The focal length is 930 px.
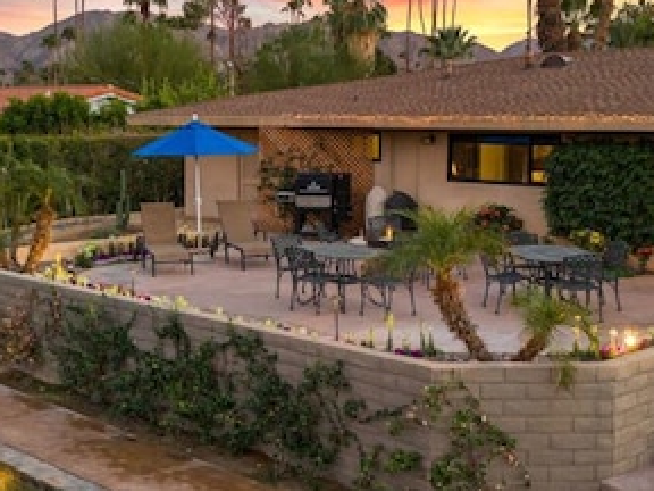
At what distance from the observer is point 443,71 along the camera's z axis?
23370 millimetres

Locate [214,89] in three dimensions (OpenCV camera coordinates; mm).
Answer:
(-4740, -6560, 38915)

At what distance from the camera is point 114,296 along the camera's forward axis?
1084 cm

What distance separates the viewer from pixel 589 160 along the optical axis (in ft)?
50.3

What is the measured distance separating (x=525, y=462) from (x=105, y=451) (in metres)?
4.20

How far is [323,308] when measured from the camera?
12.1 meters

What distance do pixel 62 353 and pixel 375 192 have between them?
8377 mm

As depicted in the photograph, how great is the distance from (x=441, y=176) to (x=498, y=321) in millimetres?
7367

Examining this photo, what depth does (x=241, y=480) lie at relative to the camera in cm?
867

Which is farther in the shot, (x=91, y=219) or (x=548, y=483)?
(x=91, y=219)

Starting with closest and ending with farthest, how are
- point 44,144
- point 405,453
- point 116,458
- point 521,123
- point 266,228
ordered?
point 405,453, point 116,458, point 521,123, point 266,228, point 44,144

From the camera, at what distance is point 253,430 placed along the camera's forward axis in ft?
29.6

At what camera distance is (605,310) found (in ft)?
39.5

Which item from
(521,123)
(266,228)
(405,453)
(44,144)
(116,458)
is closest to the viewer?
(405,453)

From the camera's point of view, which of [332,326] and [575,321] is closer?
[575,321]

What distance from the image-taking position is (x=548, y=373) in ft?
25.6

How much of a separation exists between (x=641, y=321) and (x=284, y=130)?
36.6ft

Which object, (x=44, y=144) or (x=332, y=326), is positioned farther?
(x=44, y=144)

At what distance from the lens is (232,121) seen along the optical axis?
1982 centimetres

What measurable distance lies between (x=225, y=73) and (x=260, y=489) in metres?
65.2

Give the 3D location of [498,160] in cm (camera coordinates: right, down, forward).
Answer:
(319, -160, 1743)

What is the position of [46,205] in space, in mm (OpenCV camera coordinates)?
(-4121, -588, 13584)

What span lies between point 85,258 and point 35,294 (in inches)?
157
